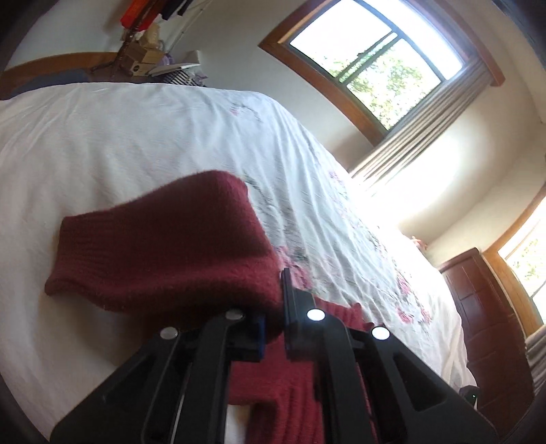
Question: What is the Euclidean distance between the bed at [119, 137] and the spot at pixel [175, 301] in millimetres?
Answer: Approximately 272mm.

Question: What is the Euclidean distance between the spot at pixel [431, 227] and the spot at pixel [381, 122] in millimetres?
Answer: Approximately 1221mm.

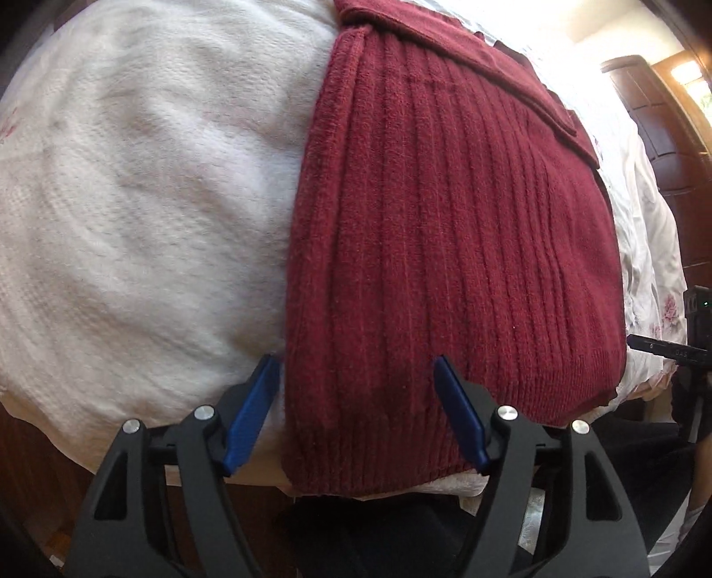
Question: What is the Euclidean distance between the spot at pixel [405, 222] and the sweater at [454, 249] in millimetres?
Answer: Approximately 32mm.

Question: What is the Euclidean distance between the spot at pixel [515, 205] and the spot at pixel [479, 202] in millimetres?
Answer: Approximately 41mm.

